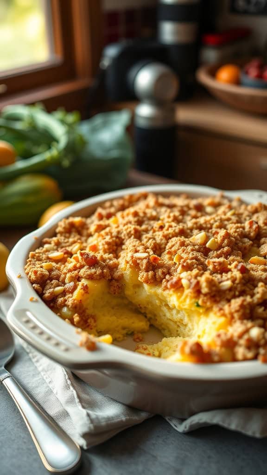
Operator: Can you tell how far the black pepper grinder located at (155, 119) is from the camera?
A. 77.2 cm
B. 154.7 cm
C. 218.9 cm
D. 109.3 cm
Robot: D
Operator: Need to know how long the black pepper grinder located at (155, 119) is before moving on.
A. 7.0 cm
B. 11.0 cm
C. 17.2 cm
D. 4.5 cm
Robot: C
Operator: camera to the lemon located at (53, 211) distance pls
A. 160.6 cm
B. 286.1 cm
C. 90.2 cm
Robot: C
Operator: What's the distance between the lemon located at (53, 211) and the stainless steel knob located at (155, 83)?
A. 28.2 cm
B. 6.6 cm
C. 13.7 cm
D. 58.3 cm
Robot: A
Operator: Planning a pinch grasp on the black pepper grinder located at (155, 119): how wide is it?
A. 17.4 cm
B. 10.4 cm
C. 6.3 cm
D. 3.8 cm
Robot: C
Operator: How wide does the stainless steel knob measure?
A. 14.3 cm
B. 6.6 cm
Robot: B
